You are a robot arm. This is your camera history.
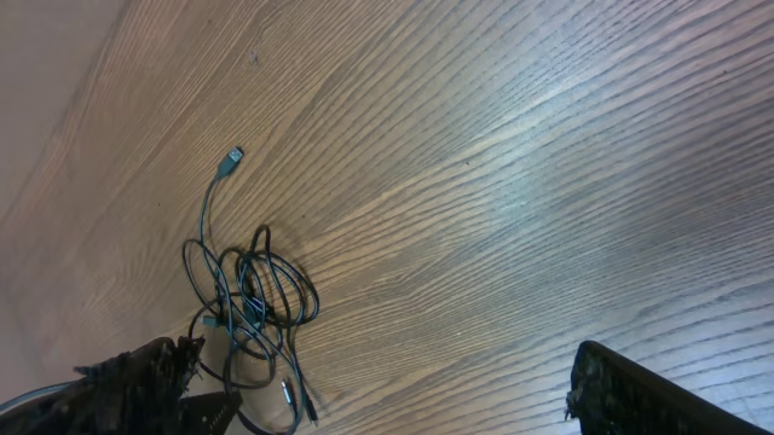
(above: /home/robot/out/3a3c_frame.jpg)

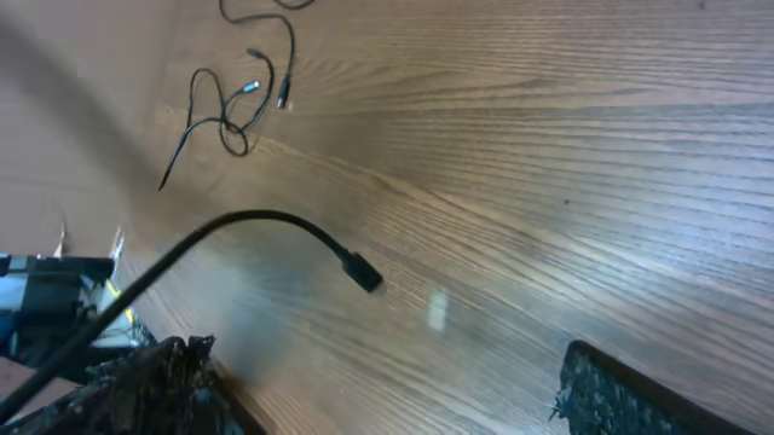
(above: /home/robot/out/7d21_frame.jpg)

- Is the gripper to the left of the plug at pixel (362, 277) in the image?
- No
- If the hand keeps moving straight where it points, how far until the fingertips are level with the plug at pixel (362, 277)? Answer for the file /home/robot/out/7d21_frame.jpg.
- Around 298 mm
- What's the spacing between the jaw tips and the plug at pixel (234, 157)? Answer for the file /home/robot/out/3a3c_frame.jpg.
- Around 396 mm
